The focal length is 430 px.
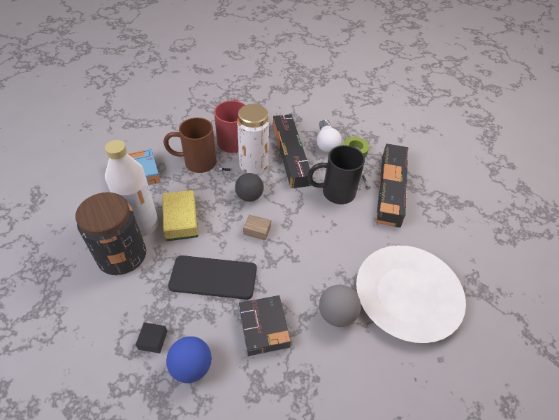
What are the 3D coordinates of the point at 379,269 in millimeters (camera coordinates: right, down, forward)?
(178, 105, 766)

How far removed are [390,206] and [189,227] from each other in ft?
1.250

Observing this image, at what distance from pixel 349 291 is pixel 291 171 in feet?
0.984

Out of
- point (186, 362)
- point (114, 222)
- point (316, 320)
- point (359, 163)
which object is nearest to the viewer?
point (186, 362)

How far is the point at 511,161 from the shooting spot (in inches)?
38.08

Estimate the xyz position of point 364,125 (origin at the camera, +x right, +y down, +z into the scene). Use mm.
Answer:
(203, -201, 1027)

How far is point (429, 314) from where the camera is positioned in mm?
719

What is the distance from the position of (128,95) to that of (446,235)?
2.648 feet

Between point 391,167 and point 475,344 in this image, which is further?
point 391,167

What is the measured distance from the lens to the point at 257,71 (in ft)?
3.782

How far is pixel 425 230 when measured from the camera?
83.5cm

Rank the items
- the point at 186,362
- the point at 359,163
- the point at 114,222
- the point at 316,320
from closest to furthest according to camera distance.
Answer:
the point at 186,362, the point at 114,222, the point at 316,320, the point at 359,163

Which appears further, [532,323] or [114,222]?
[532,323]

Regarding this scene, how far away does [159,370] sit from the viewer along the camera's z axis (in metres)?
0.649

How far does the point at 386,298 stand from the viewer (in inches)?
28.94

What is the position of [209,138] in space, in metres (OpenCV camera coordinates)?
(-0.139, -0.141, 0.857)

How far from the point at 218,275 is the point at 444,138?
0.622 m

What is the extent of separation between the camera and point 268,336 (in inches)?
26.11

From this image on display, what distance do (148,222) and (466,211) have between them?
2.045 ft

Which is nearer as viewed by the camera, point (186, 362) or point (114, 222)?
point (186, 362)

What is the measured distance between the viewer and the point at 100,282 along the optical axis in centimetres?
73.9

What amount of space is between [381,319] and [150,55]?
3.047 feet

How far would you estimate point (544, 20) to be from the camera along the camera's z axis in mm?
1389
